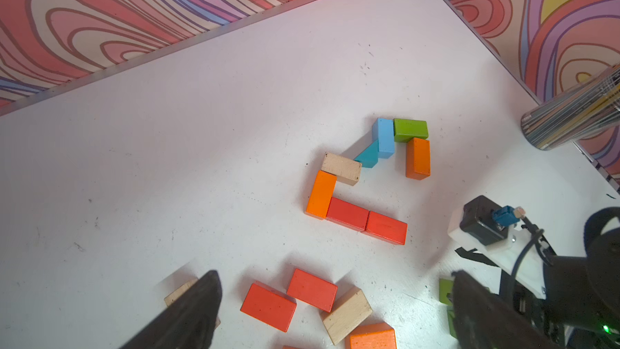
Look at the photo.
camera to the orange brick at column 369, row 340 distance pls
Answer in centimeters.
28.1 cm
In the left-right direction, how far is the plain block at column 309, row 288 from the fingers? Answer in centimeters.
2.9 cm to the left
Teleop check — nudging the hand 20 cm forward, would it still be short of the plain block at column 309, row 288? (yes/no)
No
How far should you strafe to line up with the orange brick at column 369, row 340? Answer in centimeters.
4.5 cm to the right
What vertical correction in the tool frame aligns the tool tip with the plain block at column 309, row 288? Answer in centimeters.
18.5 cm down
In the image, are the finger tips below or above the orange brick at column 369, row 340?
Above
